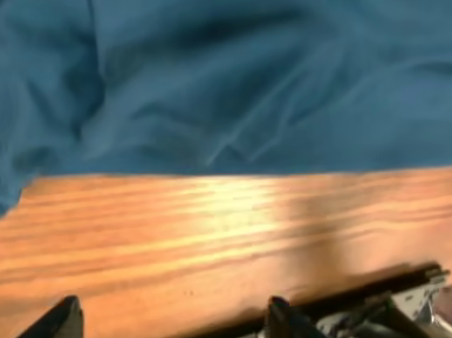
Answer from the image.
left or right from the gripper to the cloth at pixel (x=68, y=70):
left
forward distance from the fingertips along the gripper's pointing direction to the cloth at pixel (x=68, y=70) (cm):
14.4
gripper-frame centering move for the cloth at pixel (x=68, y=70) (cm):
left: 6.0; up: 3.5
